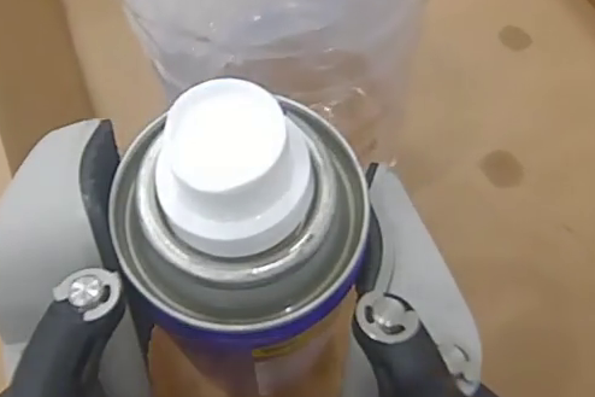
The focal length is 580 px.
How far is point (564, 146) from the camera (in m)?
0.20
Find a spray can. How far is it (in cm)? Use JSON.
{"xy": [231, 235], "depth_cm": 9.4}
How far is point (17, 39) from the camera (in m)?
0.21
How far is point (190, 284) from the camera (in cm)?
10.0
